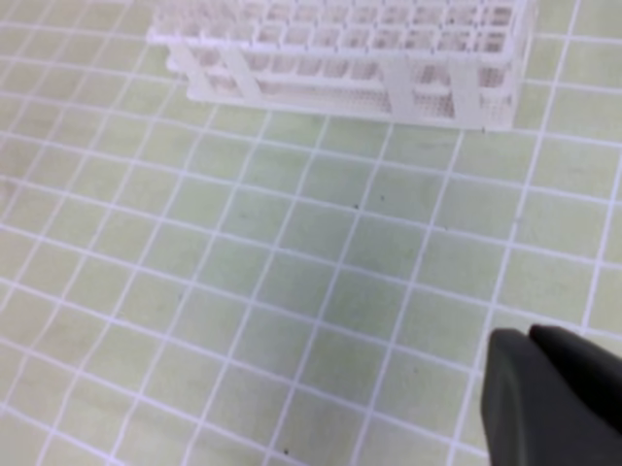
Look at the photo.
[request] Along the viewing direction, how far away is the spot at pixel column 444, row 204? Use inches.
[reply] 14.7
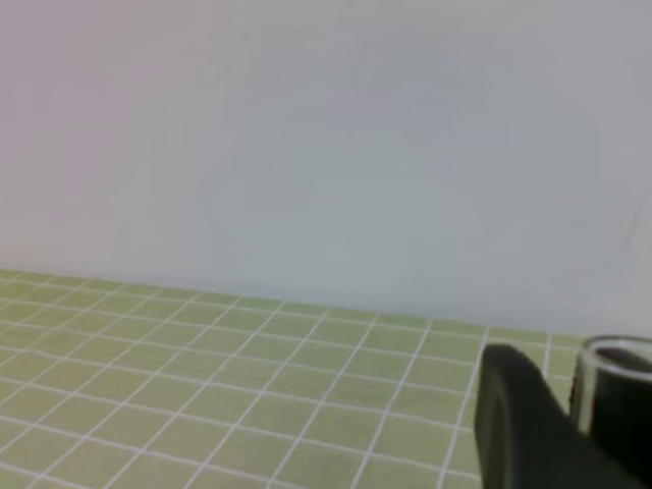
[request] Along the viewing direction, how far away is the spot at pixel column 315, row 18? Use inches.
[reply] 19.0
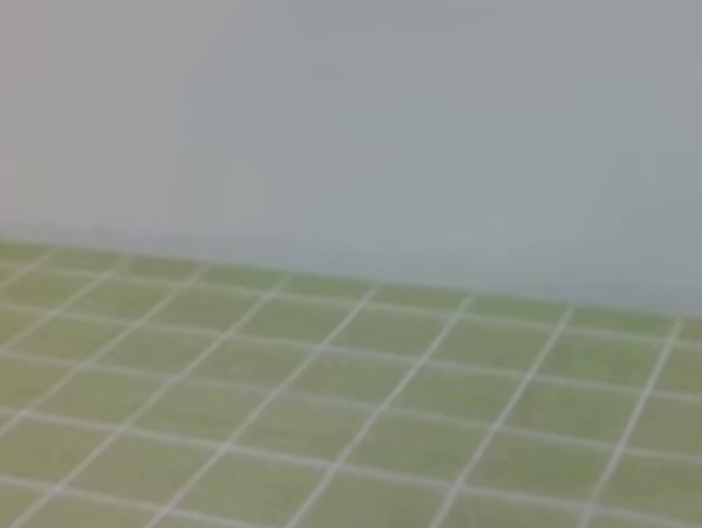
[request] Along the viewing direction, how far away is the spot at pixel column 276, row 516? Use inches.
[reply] 17.2
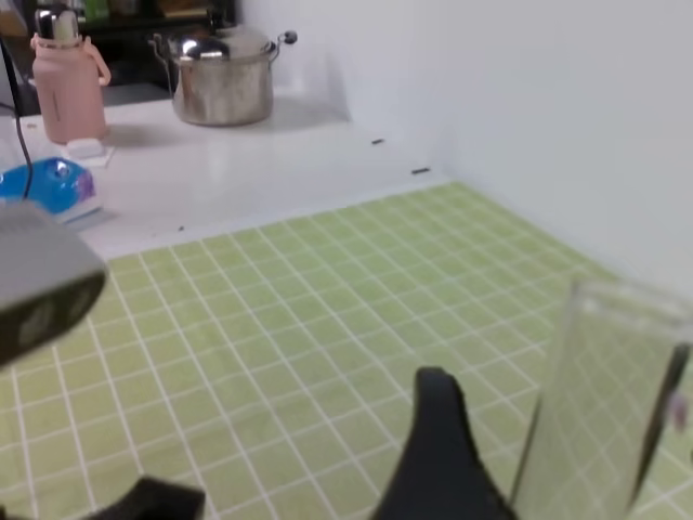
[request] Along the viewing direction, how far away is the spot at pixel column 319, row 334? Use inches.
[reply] 26.9
